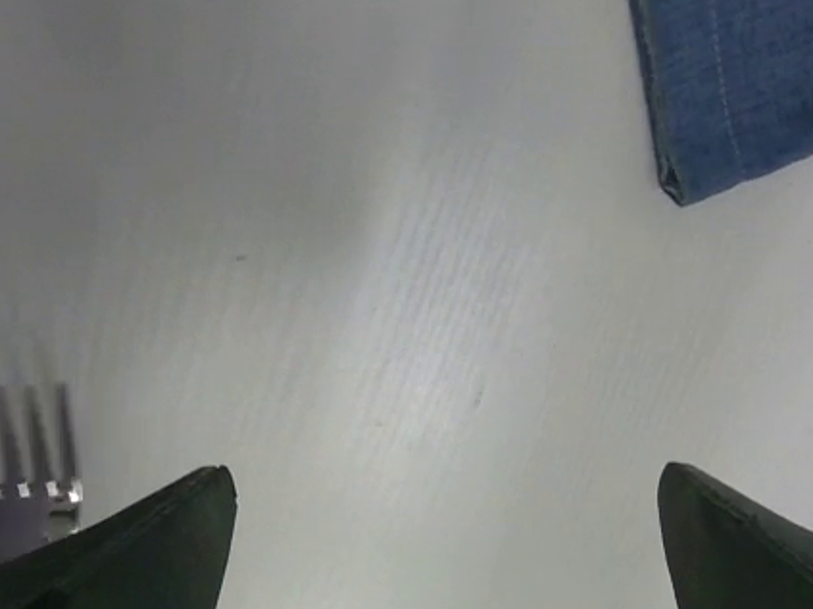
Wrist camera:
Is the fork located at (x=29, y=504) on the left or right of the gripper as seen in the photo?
left
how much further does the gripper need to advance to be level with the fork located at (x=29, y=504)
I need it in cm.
2.3 centimeters
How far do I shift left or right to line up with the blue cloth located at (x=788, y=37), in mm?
right 97 millimeters
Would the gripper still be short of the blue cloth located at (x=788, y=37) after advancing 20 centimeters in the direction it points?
no
